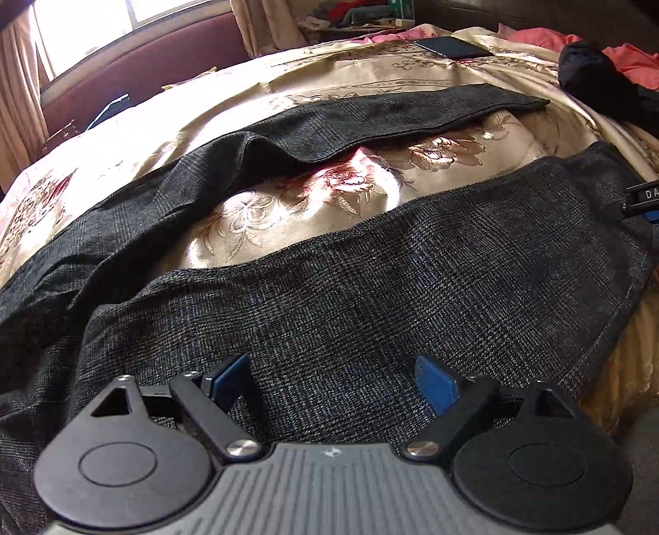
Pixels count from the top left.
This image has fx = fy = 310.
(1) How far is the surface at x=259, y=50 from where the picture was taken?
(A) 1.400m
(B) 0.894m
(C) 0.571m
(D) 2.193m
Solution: (A) 1.400m
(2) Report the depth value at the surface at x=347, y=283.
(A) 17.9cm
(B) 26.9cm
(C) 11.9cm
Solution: (A) 17.9cm
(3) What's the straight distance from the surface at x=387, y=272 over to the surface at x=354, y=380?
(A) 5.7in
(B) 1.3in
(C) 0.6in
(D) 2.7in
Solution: (D) 2.7in
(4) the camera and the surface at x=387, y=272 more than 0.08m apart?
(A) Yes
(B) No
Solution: (A) Yes
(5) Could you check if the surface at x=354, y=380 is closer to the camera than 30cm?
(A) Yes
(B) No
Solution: (A) Yes
